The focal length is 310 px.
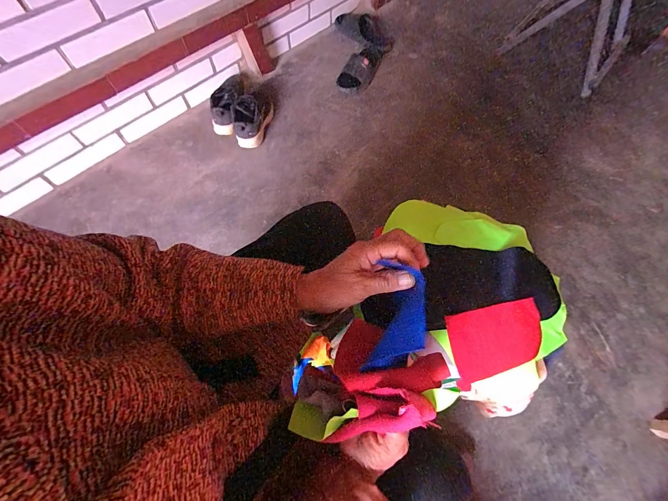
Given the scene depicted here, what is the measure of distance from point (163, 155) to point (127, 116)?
0.473 feet

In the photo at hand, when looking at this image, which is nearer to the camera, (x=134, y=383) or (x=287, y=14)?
(x=134, y=383)

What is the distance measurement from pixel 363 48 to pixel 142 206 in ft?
3.40

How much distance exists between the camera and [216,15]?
3.099 feet

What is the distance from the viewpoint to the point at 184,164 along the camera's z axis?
3.470 feet

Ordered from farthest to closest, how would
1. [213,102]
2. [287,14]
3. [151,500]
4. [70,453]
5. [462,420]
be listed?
[287,14] > [213,102] > [462,420] > [151,500] > [70,453]

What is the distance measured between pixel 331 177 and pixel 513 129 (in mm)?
752

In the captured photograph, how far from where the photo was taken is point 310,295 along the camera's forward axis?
31.4cm

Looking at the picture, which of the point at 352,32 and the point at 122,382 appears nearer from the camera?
the point at 122,382

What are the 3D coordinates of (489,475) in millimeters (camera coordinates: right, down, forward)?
(379, 547, 749)

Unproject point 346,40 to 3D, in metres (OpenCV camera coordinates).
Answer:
(0.052, -0.863, 1.266)

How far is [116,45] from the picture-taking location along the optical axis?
844mm

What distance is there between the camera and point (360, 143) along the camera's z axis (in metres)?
1.12

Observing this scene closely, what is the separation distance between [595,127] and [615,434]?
106.9cm

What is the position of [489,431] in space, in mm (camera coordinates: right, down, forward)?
(394, 458, 780)

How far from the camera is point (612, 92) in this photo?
123.4 cm

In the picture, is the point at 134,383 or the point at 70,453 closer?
the point at 70,453

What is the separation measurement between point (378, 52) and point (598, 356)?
4.287 ft

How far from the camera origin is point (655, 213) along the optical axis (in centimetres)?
108.2

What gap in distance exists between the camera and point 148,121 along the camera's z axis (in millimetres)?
1033

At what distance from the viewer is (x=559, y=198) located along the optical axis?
107.1 cm

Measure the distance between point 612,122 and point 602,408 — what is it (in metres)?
1.07

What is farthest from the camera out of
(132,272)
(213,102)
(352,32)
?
(352,32)
